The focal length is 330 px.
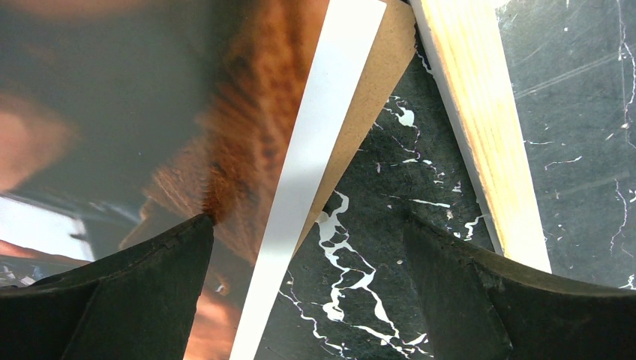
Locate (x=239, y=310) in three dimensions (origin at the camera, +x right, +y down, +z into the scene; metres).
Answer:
(-0.044, 0.077, 0.196)

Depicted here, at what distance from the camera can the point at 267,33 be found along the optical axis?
0.331ft

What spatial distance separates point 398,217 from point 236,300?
0.108 meters

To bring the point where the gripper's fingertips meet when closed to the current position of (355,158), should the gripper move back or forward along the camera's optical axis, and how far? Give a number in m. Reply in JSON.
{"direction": "back", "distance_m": 0.018}

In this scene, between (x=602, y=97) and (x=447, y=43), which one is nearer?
(x=447, y=43)

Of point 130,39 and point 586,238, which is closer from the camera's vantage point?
point 130,39

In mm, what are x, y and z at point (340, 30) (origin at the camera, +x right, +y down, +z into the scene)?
(9, -47, 99)

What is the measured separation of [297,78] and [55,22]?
79 millimetres

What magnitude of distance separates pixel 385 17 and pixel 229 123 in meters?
0.064

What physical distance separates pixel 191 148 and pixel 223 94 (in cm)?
2.8

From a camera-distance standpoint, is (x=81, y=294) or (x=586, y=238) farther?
(x=586, y=238)

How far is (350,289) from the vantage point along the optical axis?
18.4cm

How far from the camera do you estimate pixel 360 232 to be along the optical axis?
15.7 centimetres

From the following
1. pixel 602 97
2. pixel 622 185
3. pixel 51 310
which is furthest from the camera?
pixel 622 185

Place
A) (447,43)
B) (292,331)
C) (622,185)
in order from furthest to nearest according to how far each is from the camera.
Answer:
(292,331), (622,185), (447,43)

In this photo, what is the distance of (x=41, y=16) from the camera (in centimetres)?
10.2

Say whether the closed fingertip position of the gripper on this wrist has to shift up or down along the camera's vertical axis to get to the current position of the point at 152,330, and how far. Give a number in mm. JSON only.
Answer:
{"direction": "down", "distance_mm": 25}

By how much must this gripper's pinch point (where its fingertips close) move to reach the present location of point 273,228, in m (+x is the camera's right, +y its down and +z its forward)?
(-0.016, 0.003, 0.003)

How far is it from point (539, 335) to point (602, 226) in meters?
0.126

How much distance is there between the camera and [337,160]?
128mm

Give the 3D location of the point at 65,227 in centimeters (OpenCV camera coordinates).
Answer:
(-12.3, 2.2, 15.9)

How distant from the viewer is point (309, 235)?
159 millimetres

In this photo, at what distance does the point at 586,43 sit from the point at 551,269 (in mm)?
116

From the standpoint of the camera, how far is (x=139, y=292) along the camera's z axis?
0.086 m

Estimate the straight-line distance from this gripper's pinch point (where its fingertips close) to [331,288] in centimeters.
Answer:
5.6

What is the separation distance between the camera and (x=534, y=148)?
0.411ft

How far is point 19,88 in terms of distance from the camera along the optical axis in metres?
0.116
